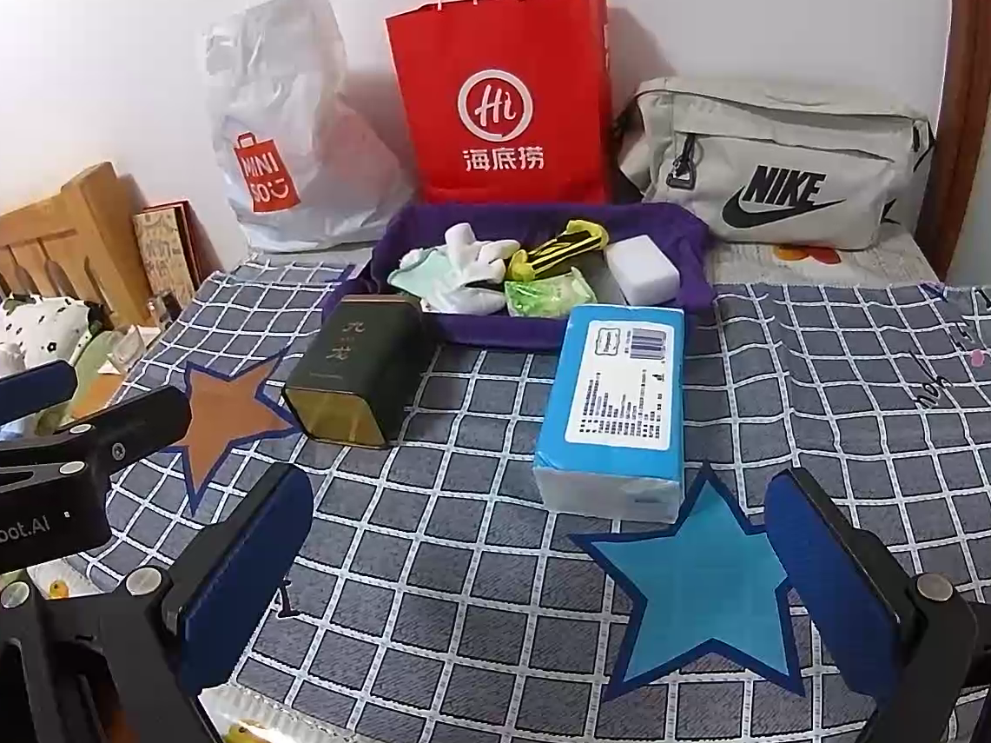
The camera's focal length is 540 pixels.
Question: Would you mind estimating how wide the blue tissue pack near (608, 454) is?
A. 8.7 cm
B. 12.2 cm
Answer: A.

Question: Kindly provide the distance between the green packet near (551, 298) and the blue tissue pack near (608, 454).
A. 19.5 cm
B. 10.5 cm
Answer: A.

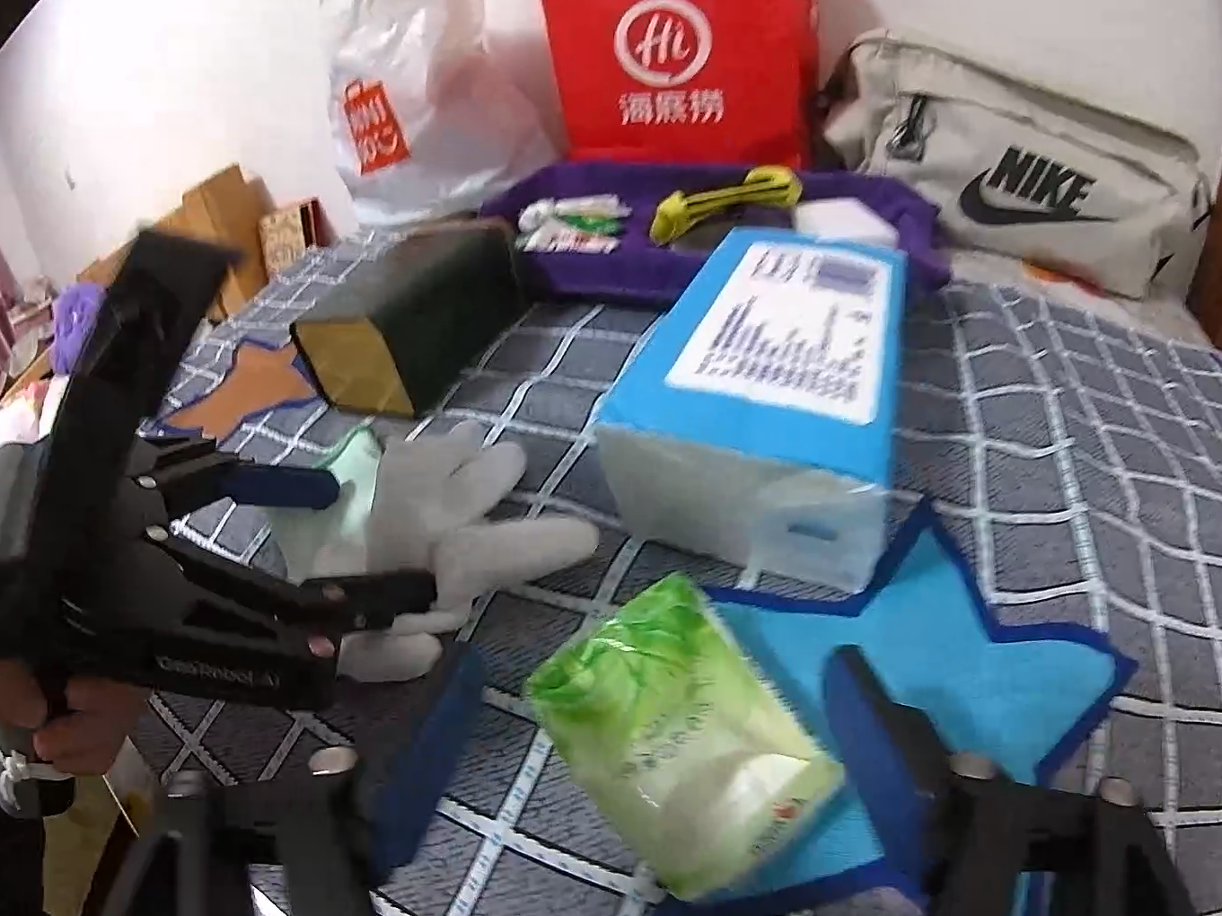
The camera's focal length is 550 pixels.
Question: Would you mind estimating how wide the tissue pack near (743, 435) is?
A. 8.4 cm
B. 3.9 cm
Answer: A.

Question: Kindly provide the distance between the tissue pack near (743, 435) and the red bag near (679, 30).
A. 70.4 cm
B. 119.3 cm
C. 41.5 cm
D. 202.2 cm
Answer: C.

